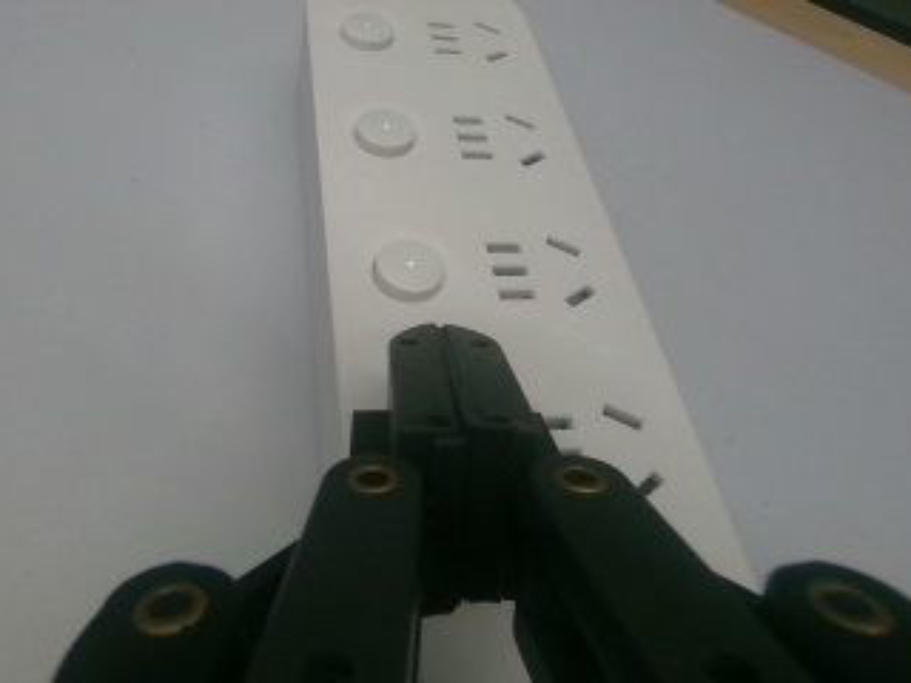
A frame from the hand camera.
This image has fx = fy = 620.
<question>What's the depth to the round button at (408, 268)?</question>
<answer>Approximately 0.121 meters</answer>
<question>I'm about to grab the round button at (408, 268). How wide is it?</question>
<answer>Approximately 0.013 meters</answer>
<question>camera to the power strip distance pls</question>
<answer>Approximately 0.141 meters</answer>
